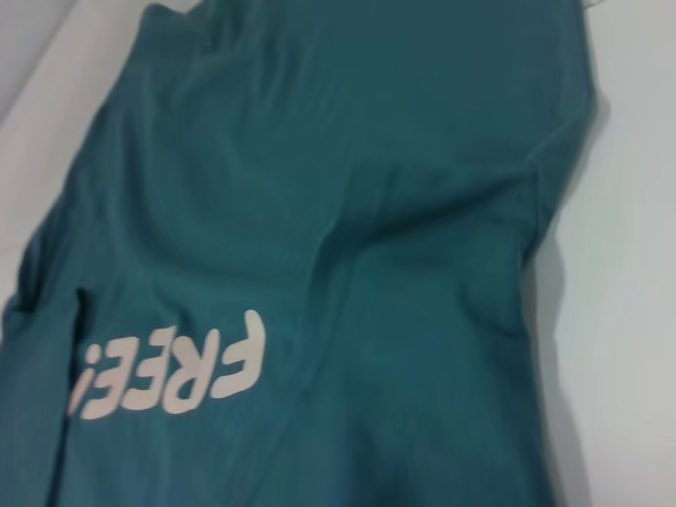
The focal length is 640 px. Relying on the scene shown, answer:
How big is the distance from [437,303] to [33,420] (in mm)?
301

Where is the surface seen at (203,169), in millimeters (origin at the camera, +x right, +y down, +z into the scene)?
(-108, -67, 494)

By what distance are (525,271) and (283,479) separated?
137mm

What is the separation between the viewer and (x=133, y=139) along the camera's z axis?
0.598 m

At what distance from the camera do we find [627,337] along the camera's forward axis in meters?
0.231

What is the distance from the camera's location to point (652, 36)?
300 millimetres

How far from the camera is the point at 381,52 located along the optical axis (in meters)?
0.433

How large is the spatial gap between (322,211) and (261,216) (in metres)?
0.055

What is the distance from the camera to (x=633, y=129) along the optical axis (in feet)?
0.912

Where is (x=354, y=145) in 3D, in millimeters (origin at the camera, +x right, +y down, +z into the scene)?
(6, -69, 394)

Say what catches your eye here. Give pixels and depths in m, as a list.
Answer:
- shirt [348, 211]: 0.288 m

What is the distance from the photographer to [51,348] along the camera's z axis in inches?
18.38

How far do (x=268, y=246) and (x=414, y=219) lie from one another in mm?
122

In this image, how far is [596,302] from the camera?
0.802 ft

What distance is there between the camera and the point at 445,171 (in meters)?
0.298

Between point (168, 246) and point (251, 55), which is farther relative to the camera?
point (251, 55)

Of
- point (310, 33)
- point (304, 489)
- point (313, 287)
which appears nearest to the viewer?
point (304, 489)

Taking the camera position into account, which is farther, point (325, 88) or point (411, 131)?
point (325, 88)
